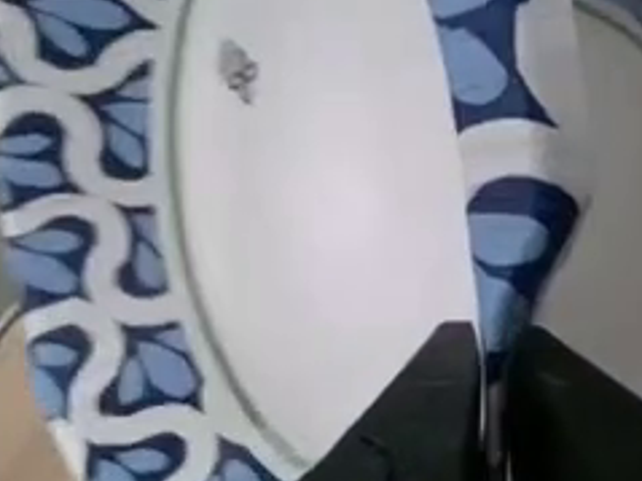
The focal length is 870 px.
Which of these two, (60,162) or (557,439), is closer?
(557,439)

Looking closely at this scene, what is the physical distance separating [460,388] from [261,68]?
0.376 feet

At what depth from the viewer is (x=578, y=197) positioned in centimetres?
9.8

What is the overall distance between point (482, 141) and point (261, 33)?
9.4 centimetres

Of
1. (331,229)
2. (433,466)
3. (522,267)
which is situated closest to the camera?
(433,466)

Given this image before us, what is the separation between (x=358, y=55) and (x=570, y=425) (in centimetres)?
9.8

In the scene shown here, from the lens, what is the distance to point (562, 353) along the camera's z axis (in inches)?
3.66

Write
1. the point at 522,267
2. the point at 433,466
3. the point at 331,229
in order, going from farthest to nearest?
the point at 331,229
the point at 522,267
the point at 433,466

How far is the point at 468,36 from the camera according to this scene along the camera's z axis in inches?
3.92

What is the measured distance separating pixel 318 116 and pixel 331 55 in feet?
0.042

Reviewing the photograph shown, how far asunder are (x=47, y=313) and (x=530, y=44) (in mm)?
138

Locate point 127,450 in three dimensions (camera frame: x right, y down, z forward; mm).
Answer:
(-40, 44, 188)

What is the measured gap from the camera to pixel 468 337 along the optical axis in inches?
3.92

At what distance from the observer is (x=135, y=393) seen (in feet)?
0.632

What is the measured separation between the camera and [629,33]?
0.162 meters

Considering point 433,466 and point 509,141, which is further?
point 509,141

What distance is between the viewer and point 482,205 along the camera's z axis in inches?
3.91

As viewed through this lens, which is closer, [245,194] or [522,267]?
[522,267]

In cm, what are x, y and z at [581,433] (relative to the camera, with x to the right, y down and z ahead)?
(2.2, 1.6, 7.3)

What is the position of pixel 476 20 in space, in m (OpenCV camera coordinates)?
(0.018, -0.026, 0.099)

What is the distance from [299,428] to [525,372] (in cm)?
9.4

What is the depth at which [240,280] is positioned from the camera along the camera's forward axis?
0.630ft

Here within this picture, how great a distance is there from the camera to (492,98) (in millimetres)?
99
